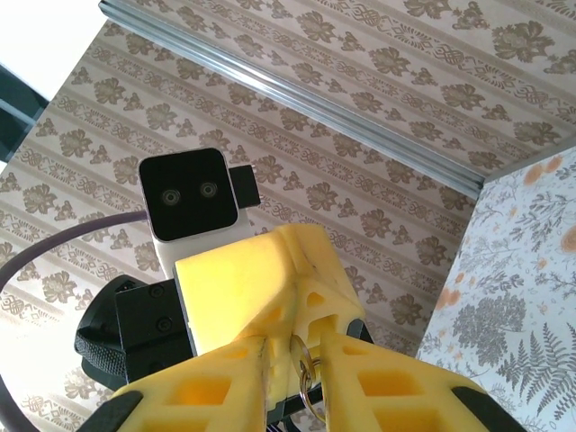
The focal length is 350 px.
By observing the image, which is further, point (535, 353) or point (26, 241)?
point (26, 241)

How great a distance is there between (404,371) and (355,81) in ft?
2.246

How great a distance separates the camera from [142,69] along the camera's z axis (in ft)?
2.690

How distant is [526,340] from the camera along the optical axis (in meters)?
0.420

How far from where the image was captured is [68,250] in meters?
0.743

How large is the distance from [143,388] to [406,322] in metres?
0.765

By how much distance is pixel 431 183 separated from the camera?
2.638ft

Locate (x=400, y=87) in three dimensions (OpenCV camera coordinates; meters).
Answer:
(0.200, -0.233, 0.638)

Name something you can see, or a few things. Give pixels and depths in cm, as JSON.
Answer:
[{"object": "key", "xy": [302, 369], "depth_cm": 10.2}]

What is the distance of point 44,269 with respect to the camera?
2.412 ft

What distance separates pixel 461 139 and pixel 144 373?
2.352 ft

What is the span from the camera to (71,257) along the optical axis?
2.432 ft

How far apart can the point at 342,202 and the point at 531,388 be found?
1.595 feet

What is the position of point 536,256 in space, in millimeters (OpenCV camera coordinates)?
(332, 56, 469)

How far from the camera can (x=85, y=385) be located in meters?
0.704

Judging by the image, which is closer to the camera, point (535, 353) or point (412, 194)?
point (535, 353)

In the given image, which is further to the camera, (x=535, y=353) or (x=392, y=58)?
(x=392, y=58)

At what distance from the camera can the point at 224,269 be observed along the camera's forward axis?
0.093 m
